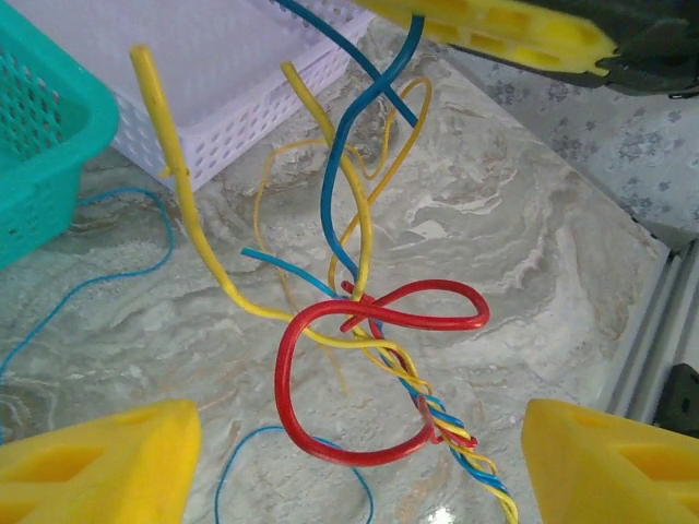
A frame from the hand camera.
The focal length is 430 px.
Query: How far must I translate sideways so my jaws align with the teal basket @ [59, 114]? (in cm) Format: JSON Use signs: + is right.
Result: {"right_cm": -17.0}
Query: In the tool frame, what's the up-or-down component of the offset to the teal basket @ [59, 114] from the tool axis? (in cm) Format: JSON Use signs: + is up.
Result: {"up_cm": 4.4}
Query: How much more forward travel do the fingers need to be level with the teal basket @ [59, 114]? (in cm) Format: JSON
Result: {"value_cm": 18.0}
